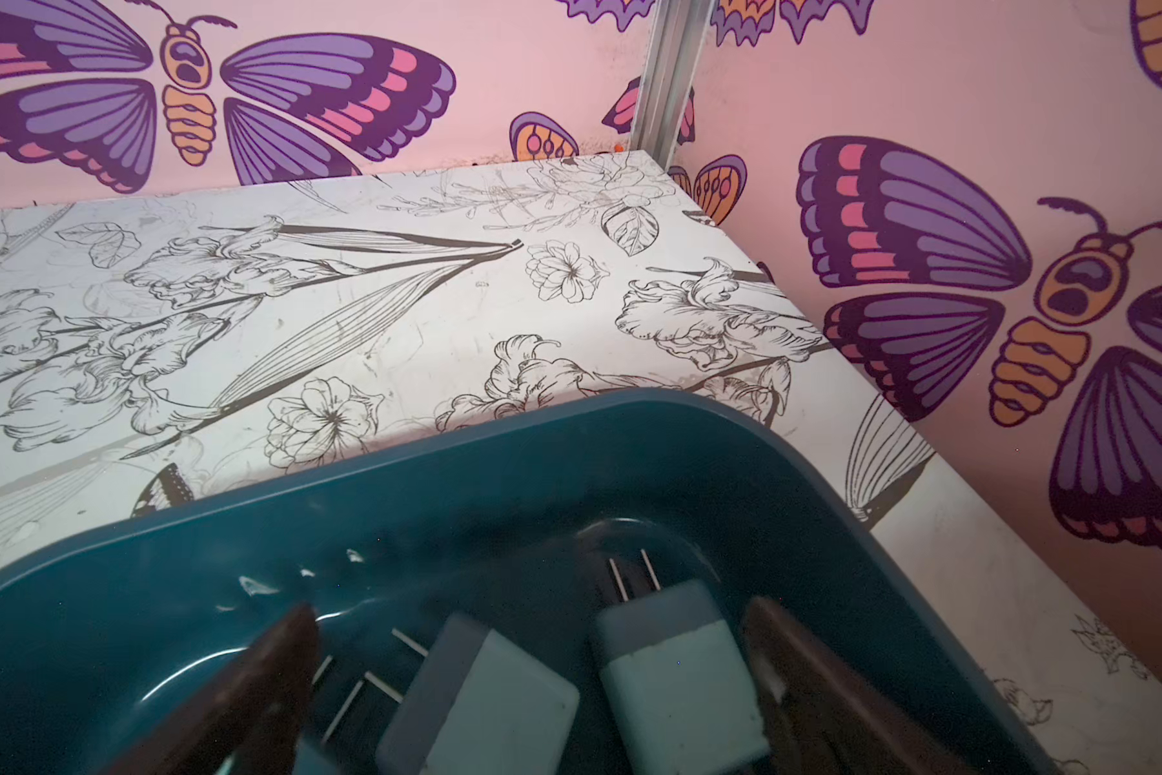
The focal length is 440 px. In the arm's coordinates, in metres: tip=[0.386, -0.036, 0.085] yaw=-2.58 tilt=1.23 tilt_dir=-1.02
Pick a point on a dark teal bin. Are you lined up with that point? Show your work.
Dark teal bin: at (475, 520)
Going straight down, the gripper lands at: (530, 683)
Error right in the image: about -0.021 m
Error up in the image: about 0.047 m
Image right, in the arm's axes = (cos(yaw), sin(yaw)) = (cos(-2.58), sin(-2.58)) = (-0.846, -0.533)
Image up, in the arm's axes = (-sin(yaw), cos(yaw)) = (0.533, -0.846)
Move = error right * image right + error up * image up = -0.021 * (-0.846, -0.533) + 0.047 * (0.533, -0.846) = (0.043, -0.029) m
Target = tip + move = (0.386, -0.036) + (0.043, -0.029) = (0.429, -0.065) m
Distance to move = sqrt(0.043^2 + (-0.029)^2) = 0.052 m
Lined up (within 0.02 m)? 0.052 >= 0.02, so no
